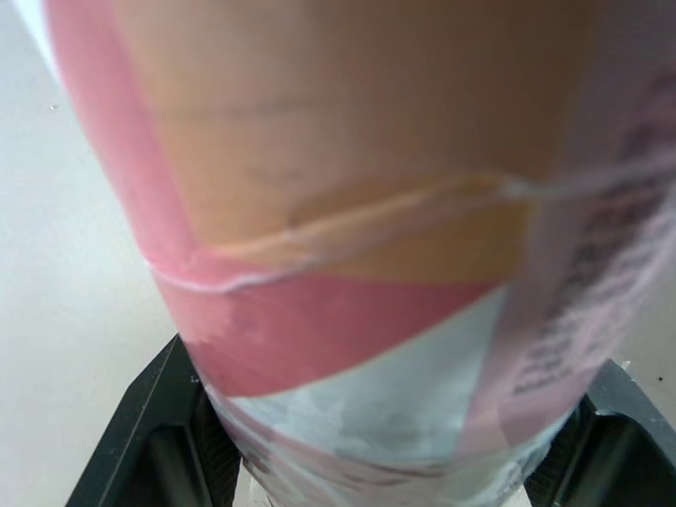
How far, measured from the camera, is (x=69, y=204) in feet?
0.462

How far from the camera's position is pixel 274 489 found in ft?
0.234

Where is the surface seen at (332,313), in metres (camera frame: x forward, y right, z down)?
(0.051, -0.001, 0.008)

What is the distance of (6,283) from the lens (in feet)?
0.444

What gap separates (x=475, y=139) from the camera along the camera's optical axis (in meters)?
0.044

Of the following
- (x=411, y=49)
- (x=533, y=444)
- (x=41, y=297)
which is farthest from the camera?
(x=41, y=297)

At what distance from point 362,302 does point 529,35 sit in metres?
0.033

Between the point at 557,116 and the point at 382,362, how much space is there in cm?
3.5

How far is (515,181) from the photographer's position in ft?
0.151

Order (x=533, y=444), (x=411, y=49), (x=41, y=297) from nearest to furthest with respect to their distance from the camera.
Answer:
(x=411, y=49) → (x=533, y=444) → (x=41, y=297)

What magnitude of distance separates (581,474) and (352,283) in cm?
5.1

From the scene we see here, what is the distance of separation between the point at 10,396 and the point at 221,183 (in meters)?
0.127

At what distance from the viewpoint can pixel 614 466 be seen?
0.062 meters

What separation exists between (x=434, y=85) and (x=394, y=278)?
0.021 meters

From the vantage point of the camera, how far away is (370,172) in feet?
0.146

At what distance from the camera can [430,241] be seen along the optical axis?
1.85 inches

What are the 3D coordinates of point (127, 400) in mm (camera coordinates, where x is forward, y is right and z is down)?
(65, -33, 24)

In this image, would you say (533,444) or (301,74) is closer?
(301,74)

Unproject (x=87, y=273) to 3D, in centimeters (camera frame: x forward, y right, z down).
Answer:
(13.4, -8.2, 0.7)

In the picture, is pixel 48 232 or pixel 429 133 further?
pixel 48 232

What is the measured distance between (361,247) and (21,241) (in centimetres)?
14.3

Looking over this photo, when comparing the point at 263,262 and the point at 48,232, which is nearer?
the point at 263,262

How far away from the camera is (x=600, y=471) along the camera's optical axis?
6.3 cm
